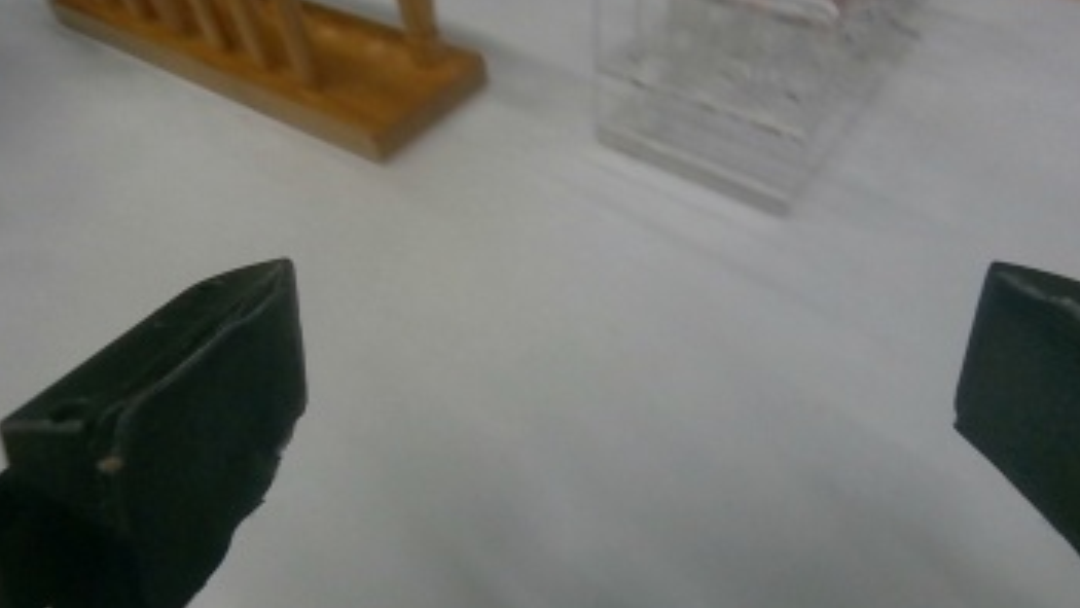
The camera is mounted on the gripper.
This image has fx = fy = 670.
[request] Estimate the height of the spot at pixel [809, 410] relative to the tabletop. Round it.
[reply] 0 centimeters
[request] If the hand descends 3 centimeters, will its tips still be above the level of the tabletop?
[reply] yes
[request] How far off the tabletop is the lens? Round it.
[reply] 16 centimeters
